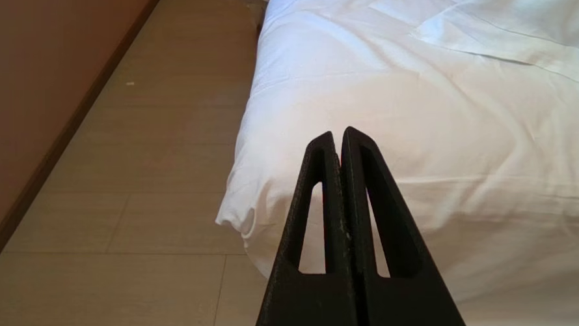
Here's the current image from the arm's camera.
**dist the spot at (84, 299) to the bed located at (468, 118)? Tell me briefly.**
Approximately 91.0 cm.

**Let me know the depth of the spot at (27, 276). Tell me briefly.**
About 101.7 cm from the camera.

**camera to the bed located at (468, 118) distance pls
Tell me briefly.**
44.7 cm.

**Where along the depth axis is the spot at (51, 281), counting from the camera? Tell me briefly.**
Somewhere near 100.1 cm.

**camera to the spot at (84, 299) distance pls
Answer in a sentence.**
The spot at (84, 299) sits about 96.1 cm away.

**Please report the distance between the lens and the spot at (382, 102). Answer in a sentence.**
Its depth is about 47.3 cm.

